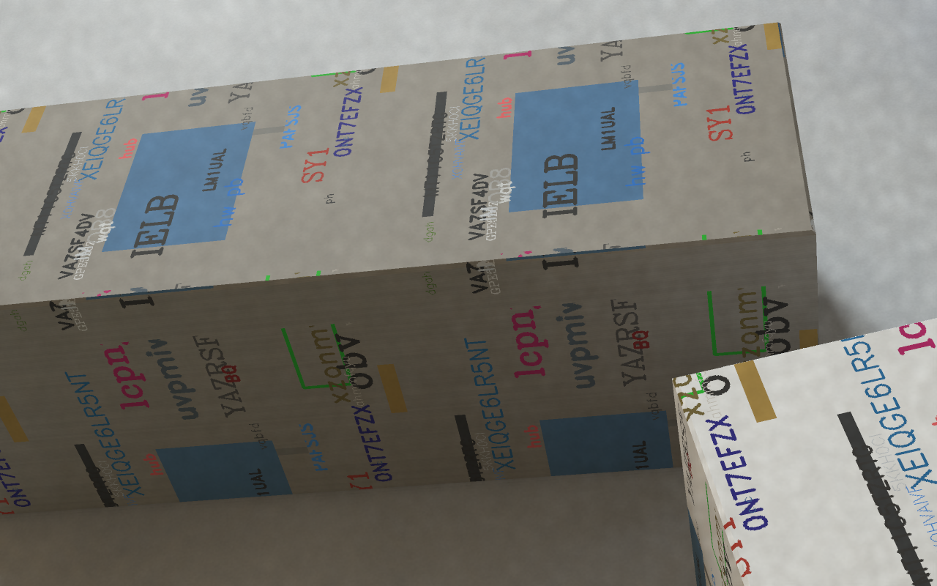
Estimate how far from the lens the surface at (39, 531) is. 390 mm
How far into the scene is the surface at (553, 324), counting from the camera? 338 mm
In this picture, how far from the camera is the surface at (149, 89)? 534 mm
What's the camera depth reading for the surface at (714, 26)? 502 mm
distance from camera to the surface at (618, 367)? 346 mm
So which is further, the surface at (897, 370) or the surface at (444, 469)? the surface at (444, 469)
